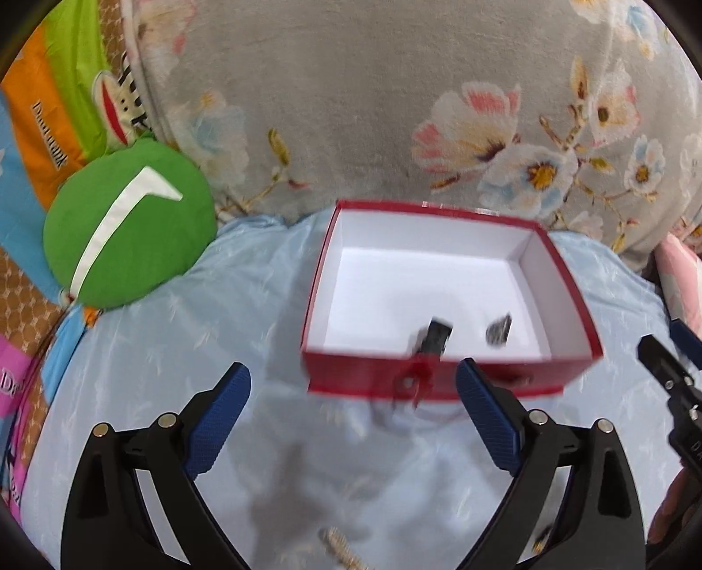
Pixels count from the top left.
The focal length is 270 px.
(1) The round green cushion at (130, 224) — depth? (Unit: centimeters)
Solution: 33.4 cm
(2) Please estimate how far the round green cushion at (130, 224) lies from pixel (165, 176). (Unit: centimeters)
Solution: 10.8 cm
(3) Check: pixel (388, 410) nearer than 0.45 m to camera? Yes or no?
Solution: yes
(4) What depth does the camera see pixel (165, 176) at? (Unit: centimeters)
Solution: 37.7 cm
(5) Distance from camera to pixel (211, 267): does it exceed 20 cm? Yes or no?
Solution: yes
